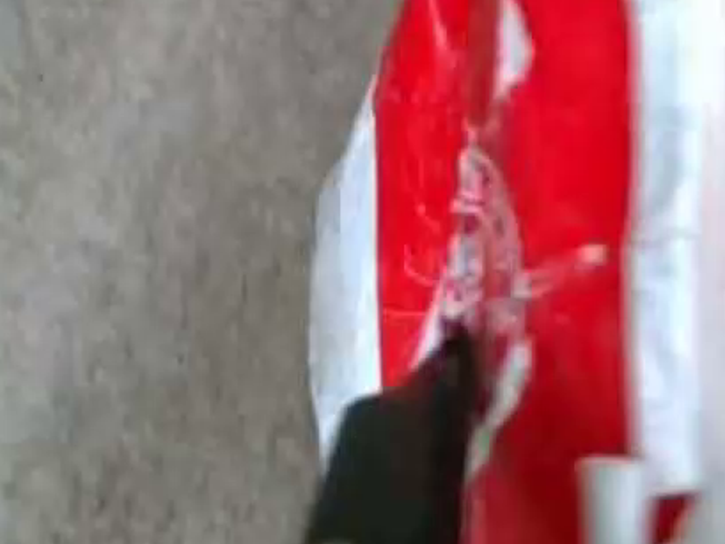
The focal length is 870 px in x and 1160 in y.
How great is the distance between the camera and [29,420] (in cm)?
19.6

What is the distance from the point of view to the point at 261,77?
194 millimetres

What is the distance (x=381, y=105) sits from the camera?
16.5 centimetres

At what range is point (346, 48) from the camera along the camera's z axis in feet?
0.625

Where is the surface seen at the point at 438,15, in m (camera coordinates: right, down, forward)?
(0.014, -0.033, 0.153)

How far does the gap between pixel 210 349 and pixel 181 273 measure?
1.4 cm

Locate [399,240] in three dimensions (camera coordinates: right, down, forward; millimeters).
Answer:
(7, -4, 160)

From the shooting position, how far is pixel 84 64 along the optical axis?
20.5cm

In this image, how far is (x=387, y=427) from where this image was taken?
10.8 centimetres

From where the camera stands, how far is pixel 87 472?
191 mm

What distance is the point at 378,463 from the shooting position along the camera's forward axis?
10.2 cm

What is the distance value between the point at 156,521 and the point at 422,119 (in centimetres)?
8.4

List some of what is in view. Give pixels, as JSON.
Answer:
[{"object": "red-and-white snack packet", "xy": [532, 243]}]

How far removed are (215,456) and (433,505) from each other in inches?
3.74

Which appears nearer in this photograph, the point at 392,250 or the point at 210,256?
the point at 392,250

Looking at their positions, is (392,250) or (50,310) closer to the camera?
(392,250)

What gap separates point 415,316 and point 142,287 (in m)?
0.067

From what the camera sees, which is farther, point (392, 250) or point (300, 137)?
point (300, 137)
